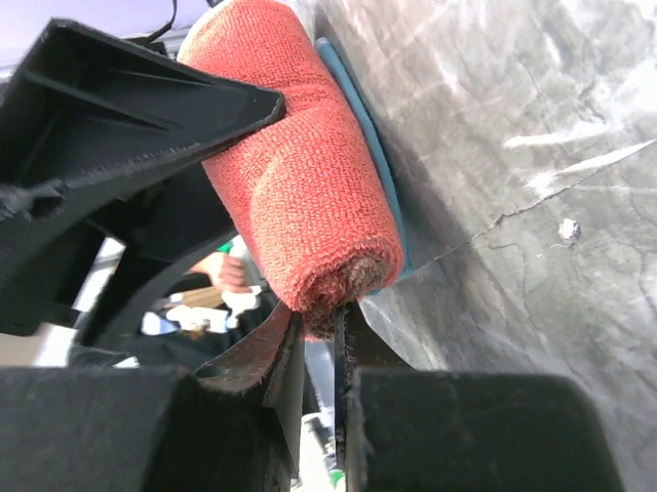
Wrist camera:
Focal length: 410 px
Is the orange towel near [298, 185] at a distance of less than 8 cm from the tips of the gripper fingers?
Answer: Yes
